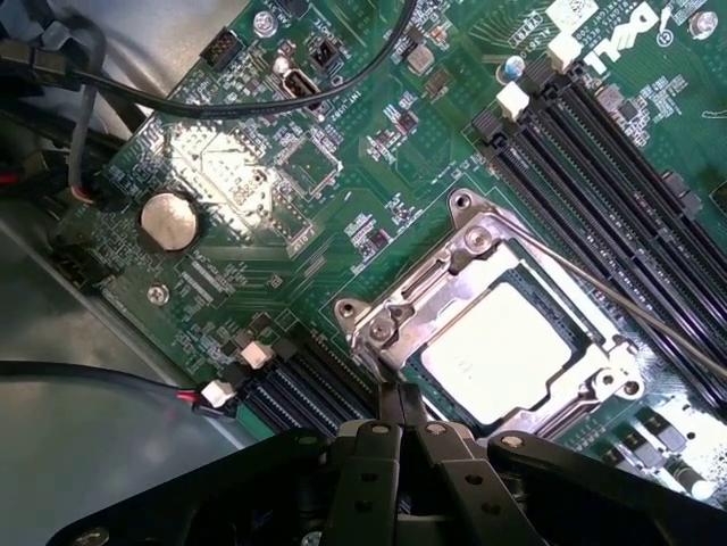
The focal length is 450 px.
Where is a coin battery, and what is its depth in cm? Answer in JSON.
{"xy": [168, 220], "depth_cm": 15.5}
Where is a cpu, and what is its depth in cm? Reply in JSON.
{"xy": [500, 347], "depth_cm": 15.6}
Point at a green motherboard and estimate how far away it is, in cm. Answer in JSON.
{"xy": [283, 171], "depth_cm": 15.5}
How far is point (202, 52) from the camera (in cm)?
14.3
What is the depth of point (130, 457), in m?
0.163
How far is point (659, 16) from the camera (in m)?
0.142
